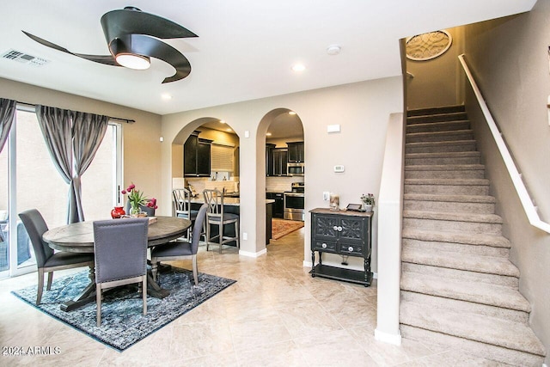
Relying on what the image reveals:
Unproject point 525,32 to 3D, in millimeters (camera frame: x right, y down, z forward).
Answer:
(2070, -1250, 2225)

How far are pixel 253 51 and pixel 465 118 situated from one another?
363 centimetres

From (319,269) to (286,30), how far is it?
2892 millimetres

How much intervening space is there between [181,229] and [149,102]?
2.71 metres

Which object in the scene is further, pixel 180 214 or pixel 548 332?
pixel 180 214

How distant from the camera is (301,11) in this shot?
205 cm

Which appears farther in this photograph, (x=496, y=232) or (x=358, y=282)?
(x=358, y=282)

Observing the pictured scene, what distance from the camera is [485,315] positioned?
7.18 ft

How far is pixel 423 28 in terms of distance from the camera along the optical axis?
2.31m

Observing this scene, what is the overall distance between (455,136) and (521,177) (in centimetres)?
194

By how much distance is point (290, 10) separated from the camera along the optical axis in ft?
6.67

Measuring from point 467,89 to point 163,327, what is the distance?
17.1 ft

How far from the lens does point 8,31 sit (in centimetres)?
235

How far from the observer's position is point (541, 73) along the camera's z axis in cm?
195

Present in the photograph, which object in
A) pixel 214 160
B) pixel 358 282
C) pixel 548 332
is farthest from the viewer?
pixel 214 160

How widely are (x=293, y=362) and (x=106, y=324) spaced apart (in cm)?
172

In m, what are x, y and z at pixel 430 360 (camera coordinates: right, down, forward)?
(1.14, 1.30, 1.98)

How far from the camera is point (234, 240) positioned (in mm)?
4898

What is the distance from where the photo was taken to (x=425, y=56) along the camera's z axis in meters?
5.51

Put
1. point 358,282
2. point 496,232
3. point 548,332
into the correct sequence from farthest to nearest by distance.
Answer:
point 358,282
point 496,232
point 548,332

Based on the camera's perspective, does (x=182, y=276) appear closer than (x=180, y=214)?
Yes

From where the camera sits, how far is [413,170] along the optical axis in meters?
3.64

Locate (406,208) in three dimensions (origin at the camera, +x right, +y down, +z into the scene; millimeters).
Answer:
(1574, 299, 3232)
